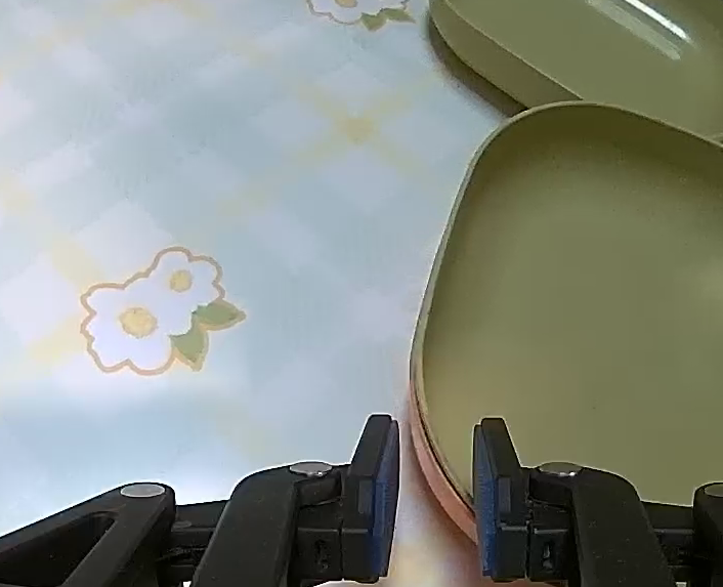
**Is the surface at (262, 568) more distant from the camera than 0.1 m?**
no

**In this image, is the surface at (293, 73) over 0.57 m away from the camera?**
no

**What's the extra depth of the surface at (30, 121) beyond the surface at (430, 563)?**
about 0.056 m

